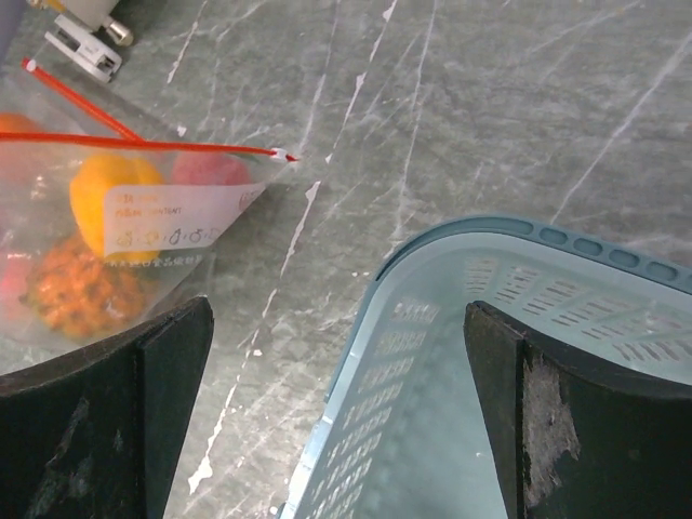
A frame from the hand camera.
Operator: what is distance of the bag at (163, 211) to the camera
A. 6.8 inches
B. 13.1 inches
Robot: B
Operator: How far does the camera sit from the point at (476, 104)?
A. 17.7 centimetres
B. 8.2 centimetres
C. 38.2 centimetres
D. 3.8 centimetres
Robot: C
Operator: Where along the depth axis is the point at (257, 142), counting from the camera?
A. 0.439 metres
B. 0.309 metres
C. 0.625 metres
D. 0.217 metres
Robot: A
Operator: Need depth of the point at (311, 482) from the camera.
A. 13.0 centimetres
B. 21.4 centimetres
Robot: B
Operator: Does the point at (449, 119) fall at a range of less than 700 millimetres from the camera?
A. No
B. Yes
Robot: B
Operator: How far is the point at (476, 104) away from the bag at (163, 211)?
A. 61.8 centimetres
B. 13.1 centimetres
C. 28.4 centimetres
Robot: C
